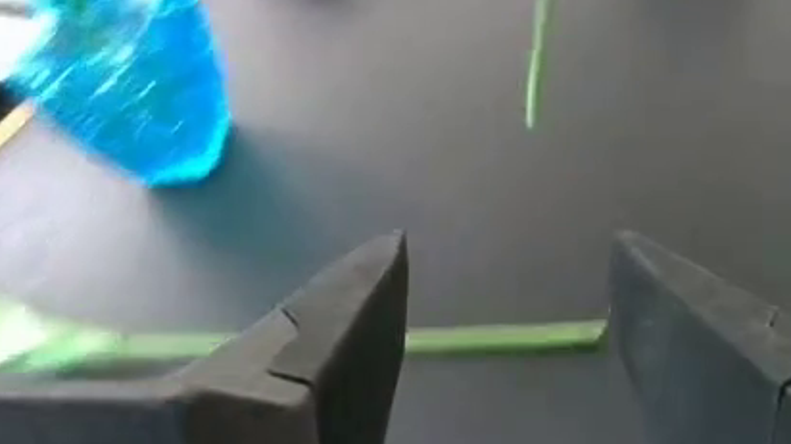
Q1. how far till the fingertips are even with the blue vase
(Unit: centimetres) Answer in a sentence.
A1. The along-axis distance from the fingertips to the blue vase works out to 16.6 cm.

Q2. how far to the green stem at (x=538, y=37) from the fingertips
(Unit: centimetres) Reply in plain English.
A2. Distance from the fingertips to the green stem at (x=538, y=37): 25.2 cm.

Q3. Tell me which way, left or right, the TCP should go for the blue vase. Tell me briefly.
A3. Measured against the claw, the blue vase lies left.

